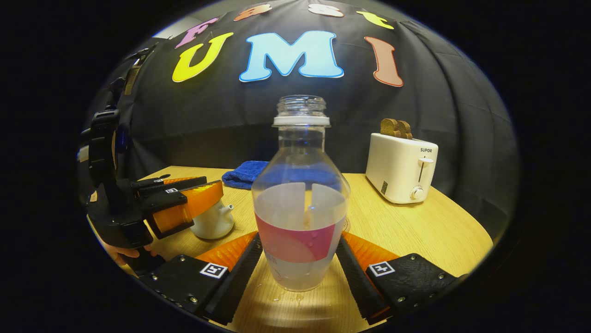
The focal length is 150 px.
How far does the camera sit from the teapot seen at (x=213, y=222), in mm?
177 millimetres.

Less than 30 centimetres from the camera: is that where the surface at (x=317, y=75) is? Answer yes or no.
No.

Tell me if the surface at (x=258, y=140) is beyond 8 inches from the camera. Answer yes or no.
Yes.

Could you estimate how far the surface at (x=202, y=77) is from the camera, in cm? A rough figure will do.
38 centimetres.

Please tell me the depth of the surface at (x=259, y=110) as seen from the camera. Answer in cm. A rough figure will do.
43 centimetres.

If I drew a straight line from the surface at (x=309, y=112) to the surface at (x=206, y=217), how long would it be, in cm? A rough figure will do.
20 centimetres.

